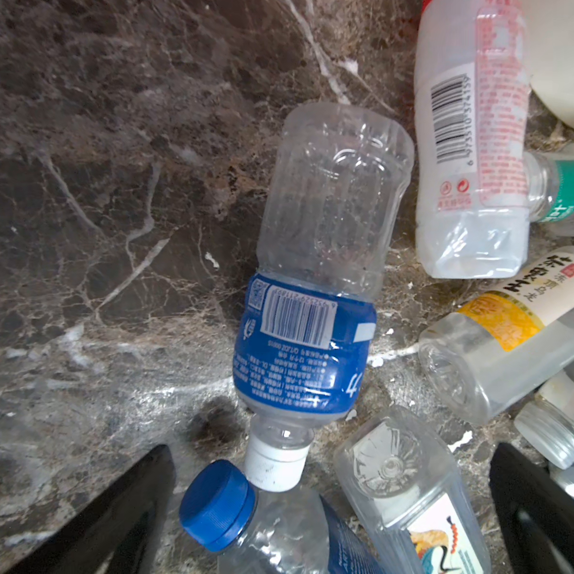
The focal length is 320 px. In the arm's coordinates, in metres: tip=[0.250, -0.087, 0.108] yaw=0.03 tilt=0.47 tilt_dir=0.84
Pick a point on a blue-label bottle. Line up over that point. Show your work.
Blue-label bottle: at (306, 342)
Going straight down, the gripper lands at: (301, 401)
Offset right in the picture: about 0.004 m
Offset up in the picture: about 0.022 m
Picture right, in the arm's axes = (cos(yaw), sin(yaw)) = (cos(0.03), sin(0.03)) = (1.000, 0.030)
Picture up, in the arm's axes = (-sin(yaw), cos(yaw)) = (-0.030, 1.000)
Move = offset right * picture right + offset up * picture up = 0.004 * (1.000, 0.030) + 0.022 * (-0.030, 1.000) = (0.003, 0.022) m
Target = tip + move = (0.250, -0.087) + (0.003, 0.022) = (0.253, -0.065) m
Distance to move = sqrt(0.003^2 + 0.022^2) = 0.022 m
Lined up before moving (within 0.02 m)? 0.022 >= 0.02, so no
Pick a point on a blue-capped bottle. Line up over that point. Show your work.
Blue-capped bottle: at (217, 505)
Going straight down, the gripper lands at: (301, 401)
Offset right in the picture: about -0.034 m
Offset up in the picture: about -0.051 m
Picture right, in the arm's axes = (cos(yaw), sin(yaw)) = (cos(0.03), sin(0.03)) = (1.000, 0.030)
Picture up, in the arm's axes = (-sin(yaw), cos(yaw)) = (-0.030, 1.000)
Move = offset right * picture right + offset up * picture up = -0.034 * (1.000, 0.030) + (-0.051) * (-0.030, 1.000) = (-0.032, -0.052) m
Target = tip + move = (0.250, -0.087) + (-0.032, -0.052) = (0.218, -0.139) m
Distance to move = sqrt((-0.032)^2 + (-0.052)^2) = 0.061 m
Lined up before moving (within 0.02 m)? 0.061 >= 0.02, so no
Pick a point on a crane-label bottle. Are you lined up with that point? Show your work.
Crane-label bottle: at (406, 491)
Going straight down, the gripper lands at: (301, 401)
Offset right in the picture: about 0.055 m
Offset up in the picture: about -0.059 m
Picture right, in the arm's axes = (cos(yaw), sin(yaw)) = (cos(0.03), sin(0.03)) = (1.000, 0.030)
Picture up, in the arm's axes = (-sin(yaw), cos(yaw)) = (-0.030, 1.000)
Move = offset right * picture right + offset up * picture up = 0.055 * (1.000, 0.030) + (-0.059) * (-0.030, 1.000) = (0.057, -0.057) m
Target = tip + move = (0.250, -0.087) + (0.057, -0.057) = (0.307, -0.144) m
Distance to move = sqrt(0.057^2 + (-0.057)^2) = 0.081 m
Lined up (within 0.02 m)? 0.081 >= 0.02, so no
